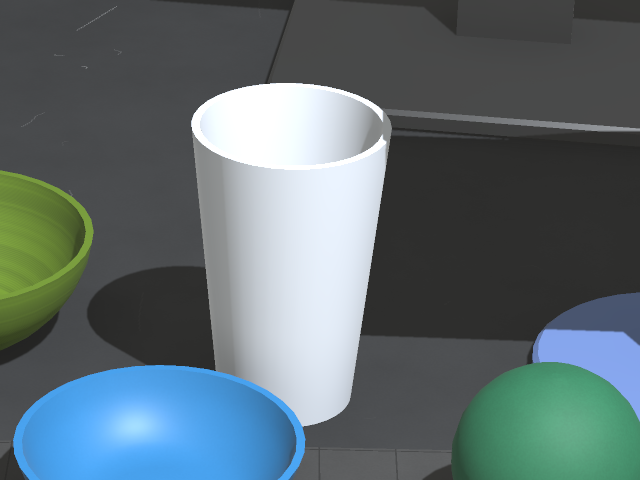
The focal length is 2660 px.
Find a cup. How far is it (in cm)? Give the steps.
Pixel: (290, 235)
Endpoints: (252, 382), (297, 83)
Size in the image = √((297 - 252)² + (382 - 83)²) = 302 px
Real size ≈ 11.1 cm
Depth = focal length × real size / size in the image = 2660 × 11.1 / 302 = 97.8 cm
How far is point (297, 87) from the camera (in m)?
0.98
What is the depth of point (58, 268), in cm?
104.3
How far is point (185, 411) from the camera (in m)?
0.96
